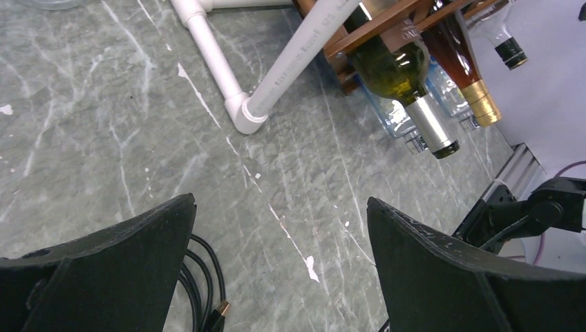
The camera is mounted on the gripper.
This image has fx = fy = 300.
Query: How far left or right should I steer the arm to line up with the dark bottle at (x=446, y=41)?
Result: Right 8.5 inches.
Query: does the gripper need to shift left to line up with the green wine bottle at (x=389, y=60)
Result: No.
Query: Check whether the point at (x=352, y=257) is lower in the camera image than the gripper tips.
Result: Yes.
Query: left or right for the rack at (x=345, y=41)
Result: Right.
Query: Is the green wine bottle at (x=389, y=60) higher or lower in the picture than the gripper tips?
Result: Higher.
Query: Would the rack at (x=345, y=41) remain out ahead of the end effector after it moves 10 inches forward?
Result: No.
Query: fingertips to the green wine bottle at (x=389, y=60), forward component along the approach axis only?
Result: 7.7 inches.
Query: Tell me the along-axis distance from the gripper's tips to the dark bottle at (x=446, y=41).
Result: 12.4 inches.
